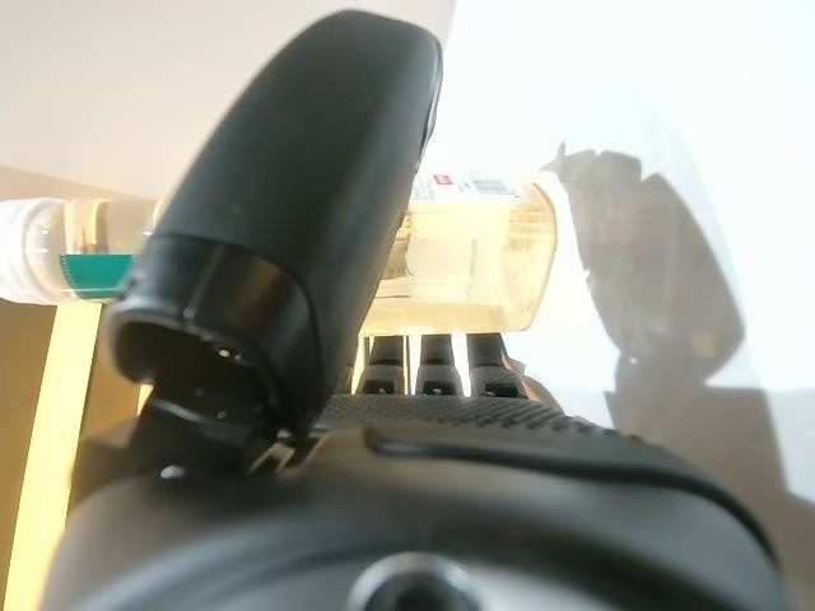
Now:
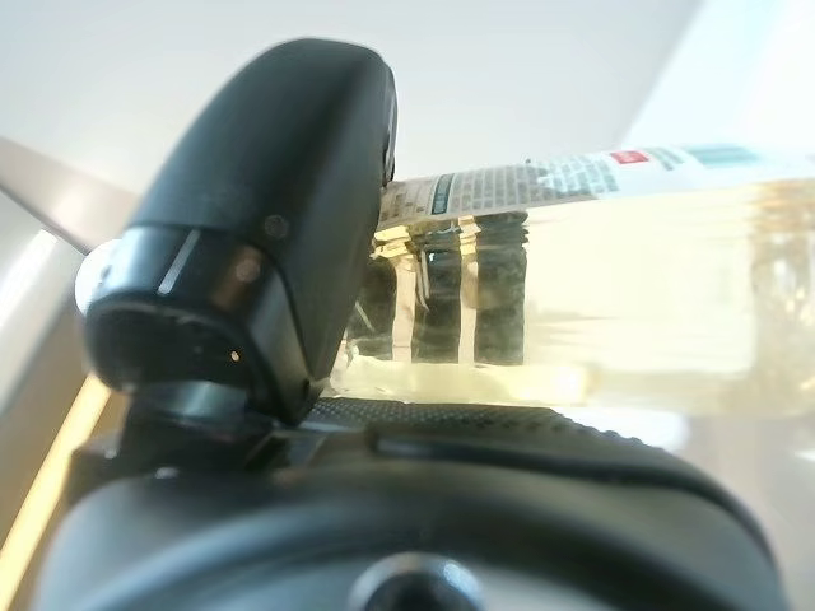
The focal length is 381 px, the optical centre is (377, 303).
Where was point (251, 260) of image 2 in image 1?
moved
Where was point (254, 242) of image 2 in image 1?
on the gripper
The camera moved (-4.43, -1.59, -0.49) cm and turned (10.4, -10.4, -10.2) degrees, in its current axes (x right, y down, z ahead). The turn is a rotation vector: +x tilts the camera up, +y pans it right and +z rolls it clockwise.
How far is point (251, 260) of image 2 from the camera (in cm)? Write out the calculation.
In image 1: it moved, so can't triangulate
Depth ≈ 4.7 cm
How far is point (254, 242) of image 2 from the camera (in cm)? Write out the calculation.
In image 1: it moves with the camera, so can't triangulate
Depth ≈ 4.8 cm
